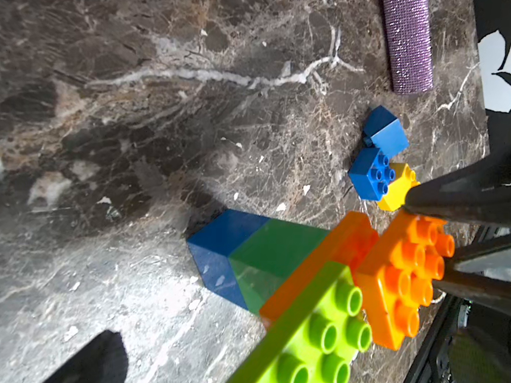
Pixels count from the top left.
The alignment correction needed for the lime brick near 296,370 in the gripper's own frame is 0.004 meters right and 0.012 meters down.
